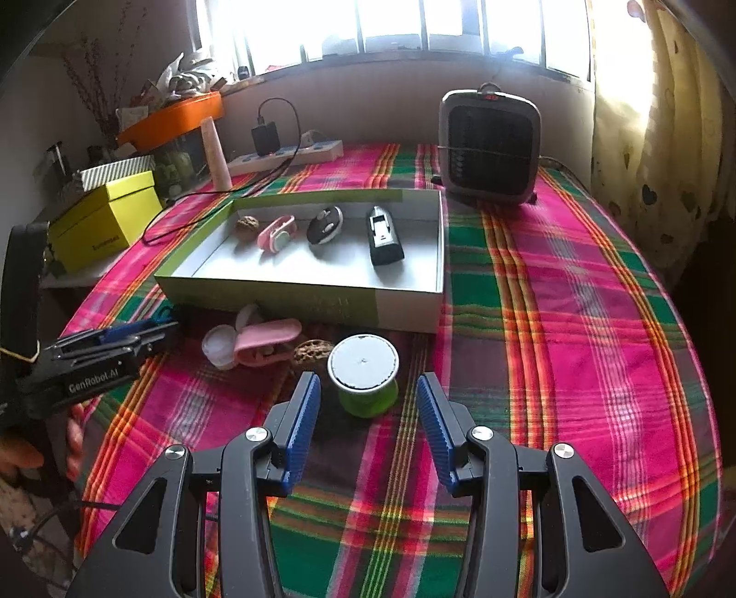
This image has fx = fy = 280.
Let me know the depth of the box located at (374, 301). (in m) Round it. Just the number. 0.17
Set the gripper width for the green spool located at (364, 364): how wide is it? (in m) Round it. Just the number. 0.03
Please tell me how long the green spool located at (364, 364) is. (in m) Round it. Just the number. 0.04
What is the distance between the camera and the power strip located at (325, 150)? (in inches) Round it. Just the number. 18
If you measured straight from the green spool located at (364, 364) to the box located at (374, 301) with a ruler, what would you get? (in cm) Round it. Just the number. 5
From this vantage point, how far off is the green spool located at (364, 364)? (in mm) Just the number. 133
